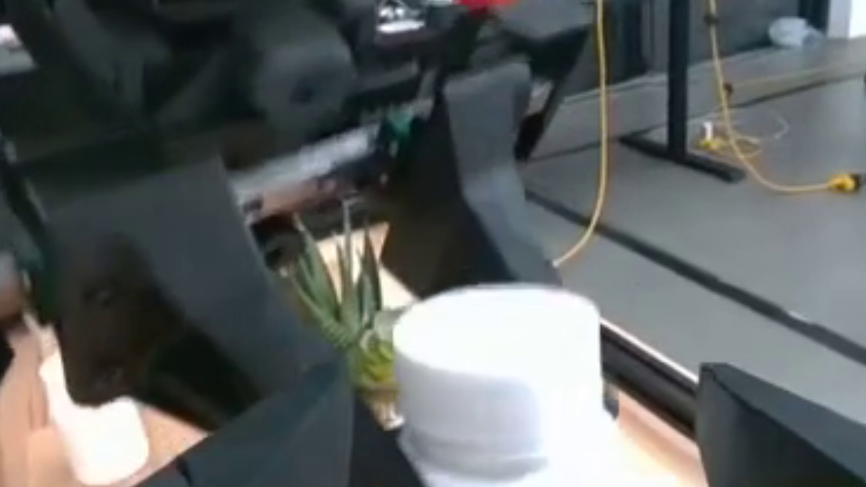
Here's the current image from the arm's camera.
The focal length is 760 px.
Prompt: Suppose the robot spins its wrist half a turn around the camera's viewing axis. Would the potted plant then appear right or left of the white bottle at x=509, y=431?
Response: right

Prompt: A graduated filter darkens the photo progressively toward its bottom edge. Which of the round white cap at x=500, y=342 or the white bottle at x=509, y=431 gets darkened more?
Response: the white bottle

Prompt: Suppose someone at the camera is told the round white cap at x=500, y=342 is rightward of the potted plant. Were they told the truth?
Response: yes

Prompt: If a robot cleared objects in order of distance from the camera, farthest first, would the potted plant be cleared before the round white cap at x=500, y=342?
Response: yes

